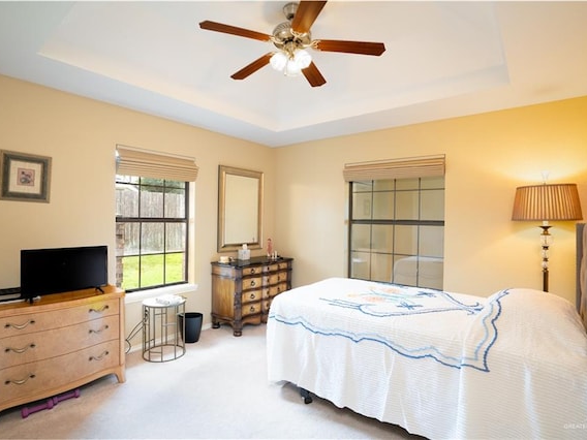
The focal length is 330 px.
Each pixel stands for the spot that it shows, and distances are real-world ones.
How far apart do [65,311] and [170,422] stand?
1.13 m

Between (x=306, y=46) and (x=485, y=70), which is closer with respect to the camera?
(x=306, y=46)

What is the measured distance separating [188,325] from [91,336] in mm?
1098

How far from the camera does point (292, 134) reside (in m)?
4.25

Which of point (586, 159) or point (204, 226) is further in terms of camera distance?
point (204, 226)

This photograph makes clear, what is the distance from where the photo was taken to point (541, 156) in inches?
119

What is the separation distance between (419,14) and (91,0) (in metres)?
2.23

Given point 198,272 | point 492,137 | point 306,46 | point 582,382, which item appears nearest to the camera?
point 582,382

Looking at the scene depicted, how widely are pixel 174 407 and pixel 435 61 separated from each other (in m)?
3.42

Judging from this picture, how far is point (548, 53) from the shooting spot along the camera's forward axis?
219 cm

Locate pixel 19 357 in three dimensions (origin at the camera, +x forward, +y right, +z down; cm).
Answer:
(226, -188, 94)

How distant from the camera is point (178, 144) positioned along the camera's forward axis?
12.3ft

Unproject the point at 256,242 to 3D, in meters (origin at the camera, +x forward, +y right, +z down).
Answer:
(4.71, -0.52, 0.31)

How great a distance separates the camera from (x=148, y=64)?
277cm

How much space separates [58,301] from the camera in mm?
2460

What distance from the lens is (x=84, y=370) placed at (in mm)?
2554

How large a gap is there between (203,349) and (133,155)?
211 cm

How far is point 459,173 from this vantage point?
343 cm

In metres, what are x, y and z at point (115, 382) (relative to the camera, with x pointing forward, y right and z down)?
(2.76, -1.49, 1.36)

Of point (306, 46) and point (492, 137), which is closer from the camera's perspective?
point (306, 46)

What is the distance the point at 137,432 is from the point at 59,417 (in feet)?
2.08

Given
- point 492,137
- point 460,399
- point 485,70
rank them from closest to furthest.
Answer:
point 460,399
point 485,70
point 492,137

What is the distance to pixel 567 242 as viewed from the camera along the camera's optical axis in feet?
9.48
